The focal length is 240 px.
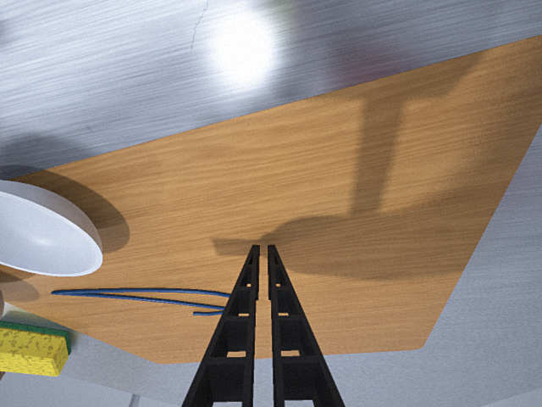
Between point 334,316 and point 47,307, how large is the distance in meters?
0.293

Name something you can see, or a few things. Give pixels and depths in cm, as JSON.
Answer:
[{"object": "sponge", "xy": [33, 349], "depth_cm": 27.5}, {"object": "bowl", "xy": [46, 233], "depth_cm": 15.3}]

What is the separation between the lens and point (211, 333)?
29.6 cm

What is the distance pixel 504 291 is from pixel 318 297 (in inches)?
6.22

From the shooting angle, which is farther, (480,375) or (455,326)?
(480,375)

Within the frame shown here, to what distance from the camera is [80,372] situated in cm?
47.3

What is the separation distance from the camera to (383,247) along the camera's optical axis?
16.5cm

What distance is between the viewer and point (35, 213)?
140mm

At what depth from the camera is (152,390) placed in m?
0.613

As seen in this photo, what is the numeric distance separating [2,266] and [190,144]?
20.6 cm

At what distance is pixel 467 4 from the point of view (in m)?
0.075

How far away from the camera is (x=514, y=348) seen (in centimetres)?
32.1

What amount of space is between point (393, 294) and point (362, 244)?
3.44 inches

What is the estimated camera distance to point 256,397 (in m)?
0.670

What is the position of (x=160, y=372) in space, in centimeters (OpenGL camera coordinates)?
(-21.0, -32.1, -46.2)

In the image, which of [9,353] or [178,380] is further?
[178,380]

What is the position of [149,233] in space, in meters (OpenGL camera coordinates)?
(-0.079, -0.020, -0.158)

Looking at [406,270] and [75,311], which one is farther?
[75,311]
